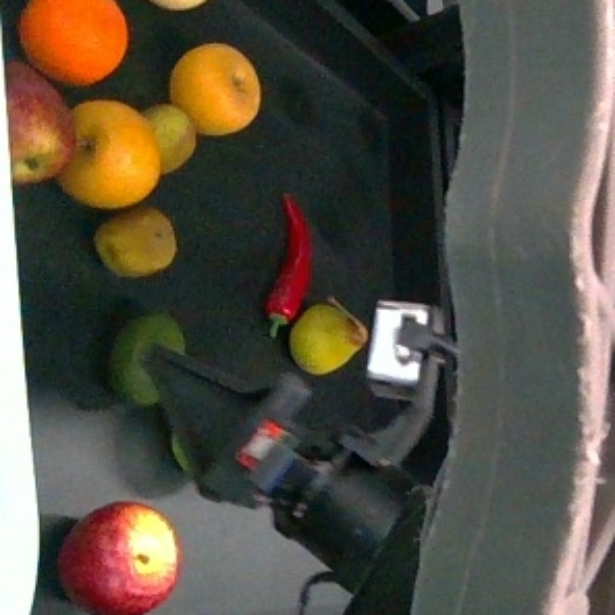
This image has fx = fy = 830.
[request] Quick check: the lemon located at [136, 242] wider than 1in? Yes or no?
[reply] yes
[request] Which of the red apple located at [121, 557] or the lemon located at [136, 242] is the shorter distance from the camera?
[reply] the red apple
